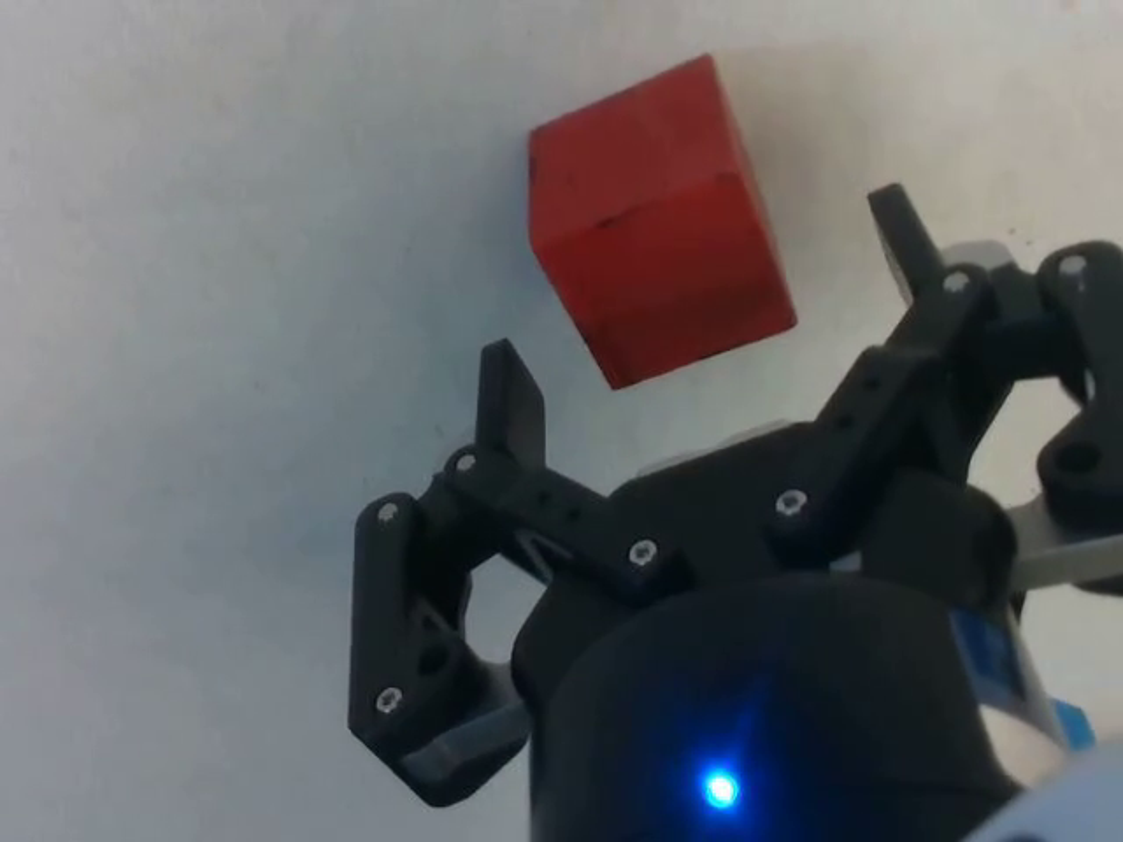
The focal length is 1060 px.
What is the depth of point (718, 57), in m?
0.256
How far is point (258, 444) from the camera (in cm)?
34.6
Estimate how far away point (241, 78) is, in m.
0.257
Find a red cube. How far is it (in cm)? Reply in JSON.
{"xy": [658, 221], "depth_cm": 22.2}
